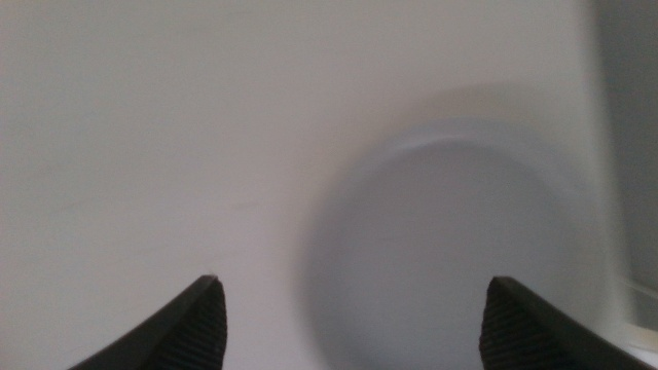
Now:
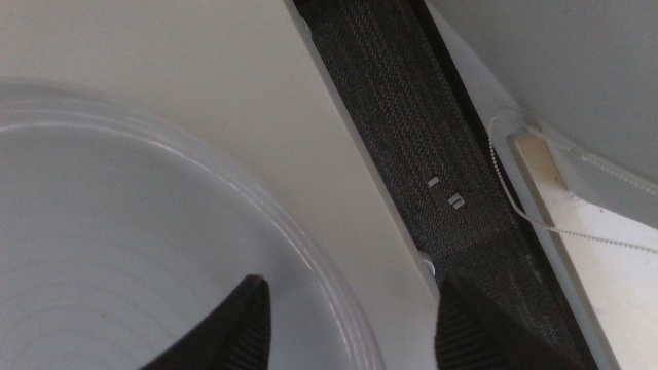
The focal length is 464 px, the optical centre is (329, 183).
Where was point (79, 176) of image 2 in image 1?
[443, 169]
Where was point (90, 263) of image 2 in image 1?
[434, 211]
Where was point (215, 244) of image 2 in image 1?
[501, 217]
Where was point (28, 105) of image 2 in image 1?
[430, 131]
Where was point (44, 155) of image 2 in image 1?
[429, 155]
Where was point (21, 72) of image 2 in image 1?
[432, 116]
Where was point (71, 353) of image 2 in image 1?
[406, 253]
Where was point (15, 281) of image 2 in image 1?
[390, 209]
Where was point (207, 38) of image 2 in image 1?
[525, 127]
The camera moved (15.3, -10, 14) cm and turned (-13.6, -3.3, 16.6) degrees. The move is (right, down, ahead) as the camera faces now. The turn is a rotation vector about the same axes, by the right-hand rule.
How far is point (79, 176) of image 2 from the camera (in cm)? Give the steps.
In image 1: (443, 169)
Lens distortion: small
Corrected for the turn = (443, 169) rotated by (13.6, 3.3, -16.6) degrees = (452, 17)
Disparity in x = 452 - 79 = 373 px
Pixels from centre = 452 - 329 = 123 px
Depth = (focal length × move right - pixels from centre × move ahead) / disparity = (464 × 15.3 - 123 × 14) / 373 = (7099.2 - 1722) / 373 = 5377.2 / 373 = 14.4 cm
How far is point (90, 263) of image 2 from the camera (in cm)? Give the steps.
In image 1: (434, 211)
Lens distortion: small
Corrected for the turn = (434, 211) rotated by (13.6, 3.3, -16.6) degrees = (452, 64)
Disparity in x = 452 - 90 = 362 px
Pixels from centre = 452 - 329 = 123 px
Depth = (focal length × move right - pixels from centre × move ahead) / disparity = (464 × 15.3 - 123 × 14) / 362 = (7099.2 - 1722) / 362 = 5377.2 / 362 = 14.9 cm
